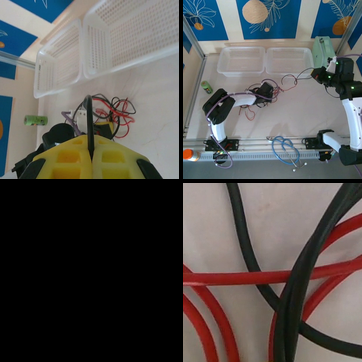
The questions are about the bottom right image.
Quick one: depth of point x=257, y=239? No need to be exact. About 4 inches.
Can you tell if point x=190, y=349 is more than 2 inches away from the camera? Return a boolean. True
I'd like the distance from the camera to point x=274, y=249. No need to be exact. About 4 inches.
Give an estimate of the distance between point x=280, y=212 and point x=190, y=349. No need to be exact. About 2 inches.
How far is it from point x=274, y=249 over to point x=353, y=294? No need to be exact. About 1 inch.
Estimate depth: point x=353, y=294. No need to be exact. About 4 inches.
